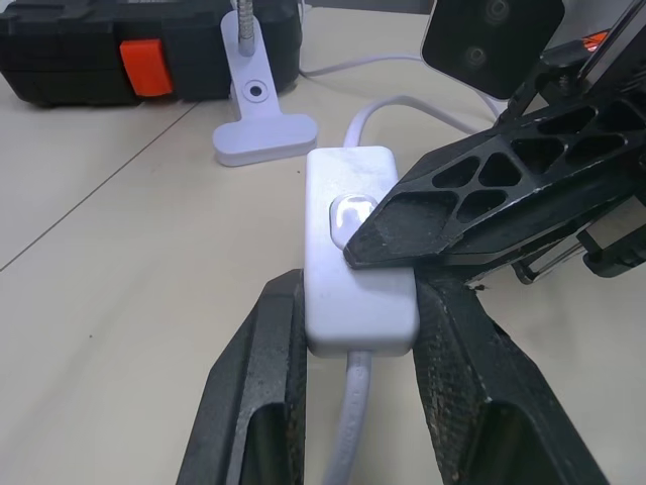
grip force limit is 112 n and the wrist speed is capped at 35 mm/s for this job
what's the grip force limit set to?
112 n
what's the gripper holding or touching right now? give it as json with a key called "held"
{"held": "white inline cord switch"}
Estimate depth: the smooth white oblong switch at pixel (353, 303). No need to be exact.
Around 0.08 meters
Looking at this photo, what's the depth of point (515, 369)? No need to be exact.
Around 0.06 meters
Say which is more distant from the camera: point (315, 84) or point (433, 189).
Point (315, 84)
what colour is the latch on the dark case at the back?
orange-red
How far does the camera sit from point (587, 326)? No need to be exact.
Around 0.18 meters
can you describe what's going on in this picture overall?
black gripper fingers are around a white box with a button and a cord at each end, above a pale tabletop. another black finger-like part reaches in from the right and touches the box near its button. behind it there's a white clip-like stand with a metal neck, and a dark case sits at the back left.
